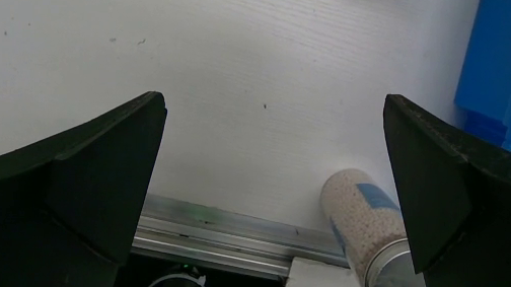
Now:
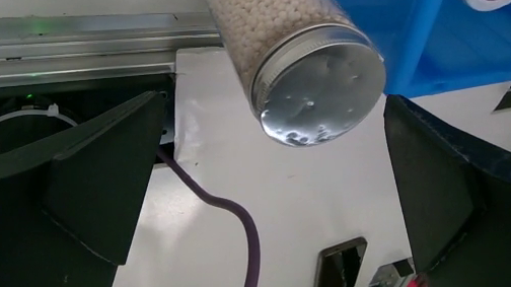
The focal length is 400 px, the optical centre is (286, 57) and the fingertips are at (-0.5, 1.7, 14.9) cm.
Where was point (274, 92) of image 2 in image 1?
[380, 278]
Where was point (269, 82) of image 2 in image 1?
[378, 269]
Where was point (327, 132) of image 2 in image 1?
out of view
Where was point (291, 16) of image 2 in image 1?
[394, 232]
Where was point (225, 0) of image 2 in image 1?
[350, 218]
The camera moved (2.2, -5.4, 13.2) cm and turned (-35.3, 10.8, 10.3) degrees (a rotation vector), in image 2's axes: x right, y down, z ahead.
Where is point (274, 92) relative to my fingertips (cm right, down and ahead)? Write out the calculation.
Match in image 1: (380, 278)
Lens distortion: small
With the camera's turn undone = (380, 278) rotated by (35.3, -10.8, -10.3) degrees = (307, 0)
Shift in y = 0 - 92 = -92 px
Pixels from centre = 0 - 57 = -57 px
Depth = (focal length · move down - pixels from centre · move ahead) / shift = (400 · (-5.4) - (-57) · 13.2) / (-92) = (-2160 - (-752.4)) / (-92) = -1407.6 / (-92) = 15.3 cm
Right of the camera = (x - centre x) · depth / focal length = (274 - 286) · 15.3 / 400 = -0.5 cm
Down from the camera = (y - centre y) · depth / focal length = (92 - 57) · 15.3 / 400 = 1.3 cm
From the fingertips = (right, down, depth) - fingertips = (-0.5, 1.3, 15.3) - (-0.5, 1.7, 14.9) = (0.0, -0.4, 0.4) cm
Would closing now pinch that exact spot? yes
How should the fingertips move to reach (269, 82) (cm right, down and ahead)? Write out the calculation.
Match in image 1: (378, 269)
Lens distortion: small
With the camera's turn undone = (378, 269) rotated by (35.3, -10.8, -10.3) degrees = (305, -7)
Shift in y = -7 - 82 = -89 px
Pixels from centre = -7 - 57 = -64 px
Depth = (focal length · move down - pixels from centre · move ahead) / shift = (400 · (-5.4) - (-64) · 13.2) / (-89) = (-2160 - (-844.8)) / (-89) = -1315.2 / (-89) = 14.8 cm
Right of the camera = (x - centre x) · depth / focal length = (269 - 286) · 14.8 / 400 = -0.6 cm
Down from the camera = (y - centre y) · depth / focal length = (82 - 57) · 14.8 / 400 = 0.9 cm
From the fingertips = (right, down, depth) - fingertips = (-0.6, 0.9, 14.8) - (-0.5, 1.7, 14.9) = (-0.1, -0.8, -0.1) cm
Would closing now pinch that exact spot? yes
